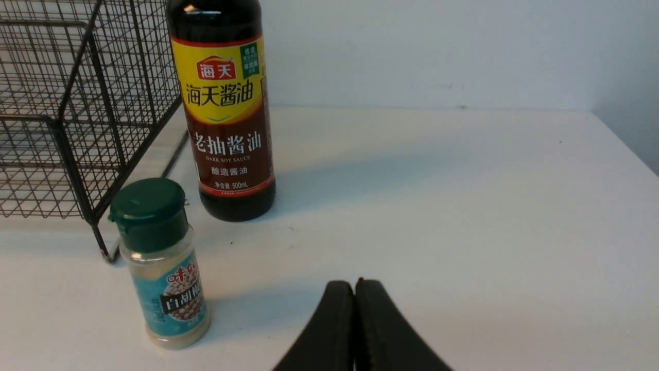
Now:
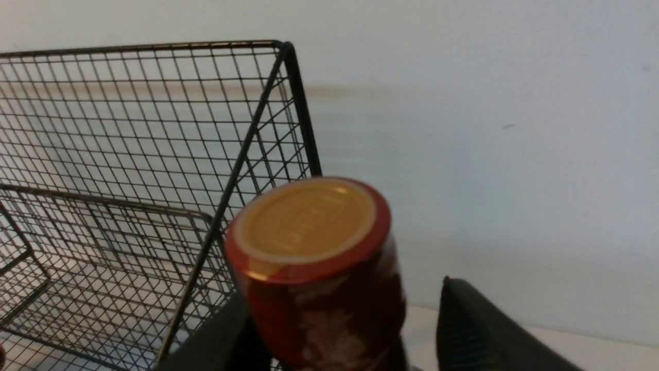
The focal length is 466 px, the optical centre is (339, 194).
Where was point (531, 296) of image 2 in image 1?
[299, 87]
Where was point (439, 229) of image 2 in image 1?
hidden
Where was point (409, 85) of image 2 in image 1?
out of view
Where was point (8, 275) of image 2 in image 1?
out of view
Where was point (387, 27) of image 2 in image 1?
out of view
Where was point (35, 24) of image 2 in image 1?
out of view
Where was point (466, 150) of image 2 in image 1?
out of view
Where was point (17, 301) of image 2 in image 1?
out of view
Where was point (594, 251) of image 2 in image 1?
[328, 45]
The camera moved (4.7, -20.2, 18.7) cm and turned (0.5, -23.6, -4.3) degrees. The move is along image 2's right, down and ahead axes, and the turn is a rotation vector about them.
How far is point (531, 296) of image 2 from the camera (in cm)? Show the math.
In image 1: (299, 87)
Lens distortion: small
Corrected for the turn = (299, 87) rotated by (-0.5, 23.6, 4.3) degrees = (505, 90)
Parallax in y = 90 − 296 = -206 px
Pixels from centre = 90 − 194 = -104 px
Depth = (focal length × move down − pixels from centre × move ahead) ÷ parallax = (466 × (-20.2) − (-104) × 18.7) ÷ (-206) = (-9413.2 − (-1944.8)) ÷ (-206) = -7468.4 ÷ (-206) = 36.3 cm
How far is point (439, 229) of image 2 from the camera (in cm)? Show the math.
In image 1: hidden, so can't triangulate
Depth by eye ≈ 35.0 cm
